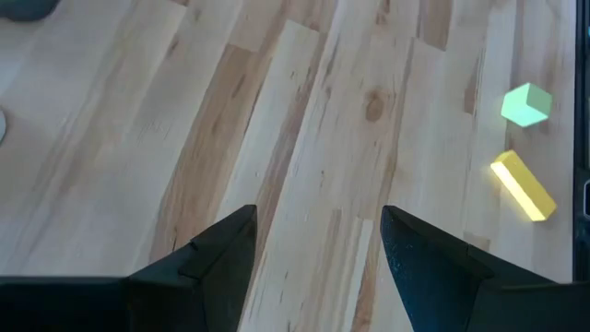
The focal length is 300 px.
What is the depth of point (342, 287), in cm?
25.4
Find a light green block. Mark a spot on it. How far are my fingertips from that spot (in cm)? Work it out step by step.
Where the fingertips would meet: pixel (324, 221), depth ≈ 11.0 cm
Light green block: pixel (526, 102), depth ≈ 30.9 cm
Ahead = object depth − fingertip depth = 30.9 − 11.0 = 19.9 cm
Right of the fingertips ≈ 23.0 cm
Down from the fingertips ≈ -8.8 cm
Total distance = √(ahead² + right² + down²) = √(19.9² + 23.0² + (-8.8)²) = 31.7 cm
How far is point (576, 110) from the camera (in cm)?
36.7
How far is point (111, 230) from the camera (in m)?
0.224
